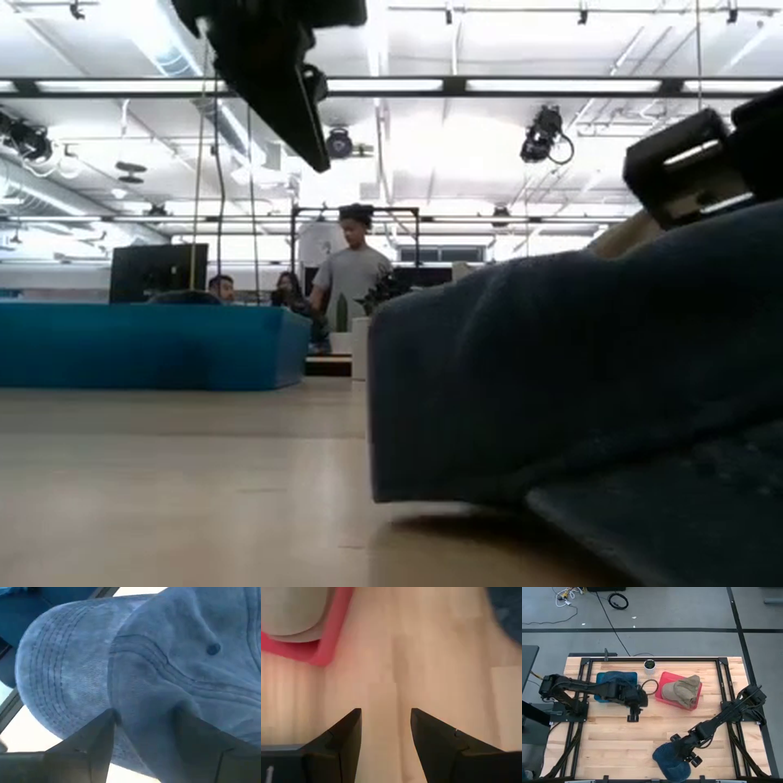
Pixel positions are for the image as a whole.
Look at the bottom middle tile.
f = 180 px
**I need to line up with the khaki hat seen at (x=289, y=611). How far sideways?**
4.8 inches left.

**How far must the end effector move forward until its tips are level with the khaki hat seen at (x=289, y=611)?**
6.3 inches.

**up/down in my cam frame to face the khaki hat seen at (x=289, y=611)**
Up.

